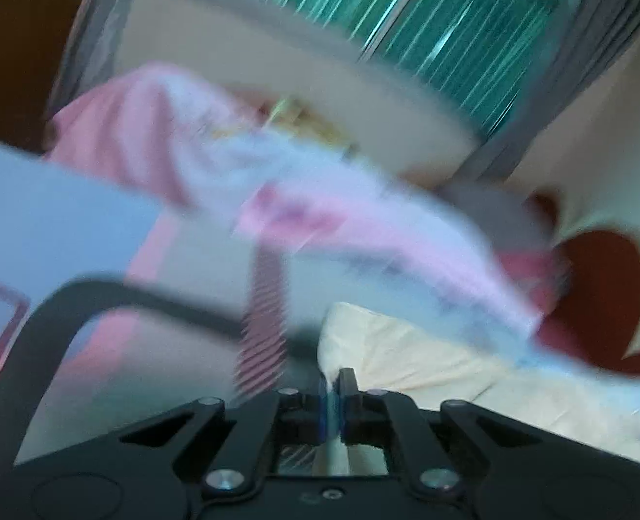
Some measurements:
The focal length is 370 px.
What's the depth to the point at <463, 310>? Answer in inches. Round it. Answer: 18 in.
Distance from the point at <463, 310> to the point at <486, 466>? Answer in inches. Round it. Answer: 17 in.
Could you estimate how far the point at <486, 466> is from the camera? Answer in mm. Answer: 61 mm.
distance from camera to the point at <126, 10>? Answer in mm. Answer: 1032 mm.
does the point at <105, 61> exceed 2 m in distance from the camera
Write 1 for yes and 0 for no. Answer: 0
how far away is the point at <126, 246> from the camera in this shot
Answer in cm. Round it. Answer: 21 cm.
